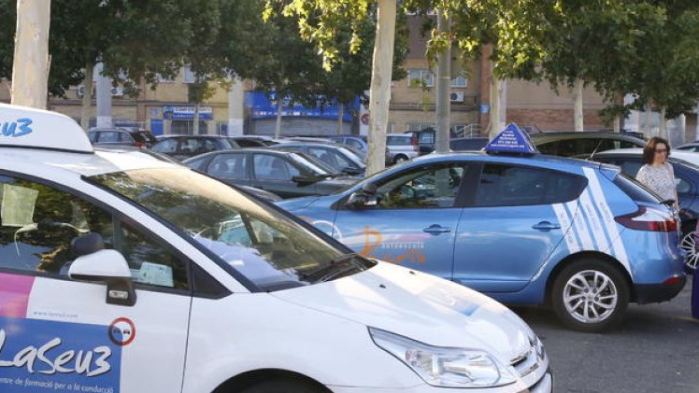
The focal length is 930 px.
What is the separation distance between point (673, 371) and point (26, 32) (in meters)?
6.32

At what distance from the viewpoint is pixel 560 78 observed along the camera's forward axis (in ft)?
86.8

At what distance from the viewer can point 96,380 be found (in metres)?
3.90

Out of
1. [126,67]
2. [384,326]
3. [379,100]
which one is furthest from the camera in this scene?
[126,67]

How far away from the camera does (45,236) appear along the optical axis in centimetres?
420

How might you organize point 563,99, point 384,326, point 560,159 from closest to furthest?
point 384,326 → point 560,159 → point 563,99

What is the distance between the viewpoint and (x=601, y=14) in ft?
43.5

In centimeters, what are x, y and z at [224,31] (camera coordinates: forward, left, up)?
(3424, 448, 599)

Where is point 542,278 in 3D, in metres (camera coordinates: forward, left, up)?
(7.76, -1.63, -0.69)

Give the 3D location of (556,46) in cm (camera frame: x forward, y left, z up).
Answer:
(2094, -471, 343)

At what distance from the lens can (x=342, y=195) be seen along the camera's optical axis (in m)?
8.38

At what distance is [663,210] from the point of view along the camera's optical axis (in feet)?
25.5

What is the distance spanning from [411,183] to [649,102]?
22471mm

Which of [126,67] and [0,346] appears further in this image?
[126,67]

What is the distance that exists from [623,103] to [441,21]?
60.5 ft

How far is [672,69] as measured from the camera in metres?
22.7

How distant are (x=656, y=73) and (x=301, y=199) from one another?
1661cm

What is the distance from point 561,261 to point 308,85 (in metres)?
35.6

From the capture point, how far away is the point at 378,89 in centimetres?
1339

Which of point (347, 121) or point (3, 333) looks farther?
point (347, 121)

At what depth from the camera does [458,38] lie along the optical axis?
14880 mm

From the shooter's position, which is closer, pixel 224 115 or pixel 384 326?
pixel 384 326

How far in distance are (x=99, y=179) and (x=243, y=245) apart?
695 mm
